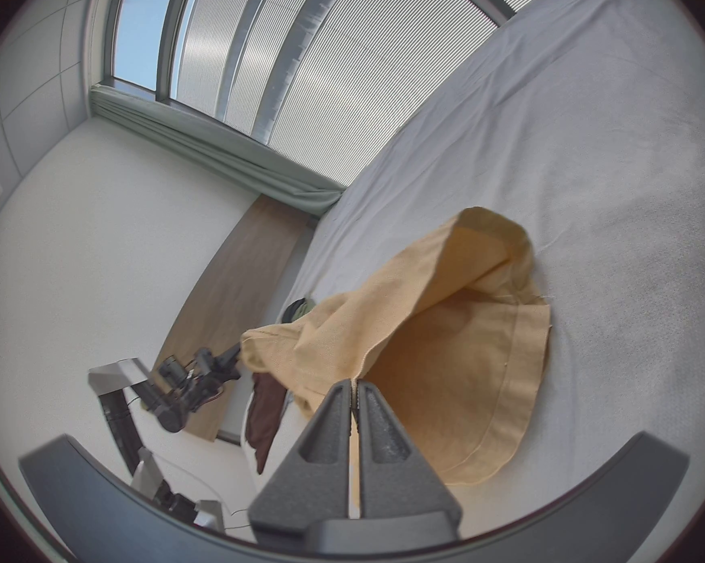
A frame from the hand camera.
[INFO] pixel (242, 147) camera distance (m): 1.05
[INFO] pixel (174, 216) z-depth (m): 1.01
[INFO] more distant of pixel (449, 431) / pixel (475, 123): pixel (475, 123)
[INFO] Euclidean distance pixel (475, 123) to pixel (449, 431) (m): 0.45
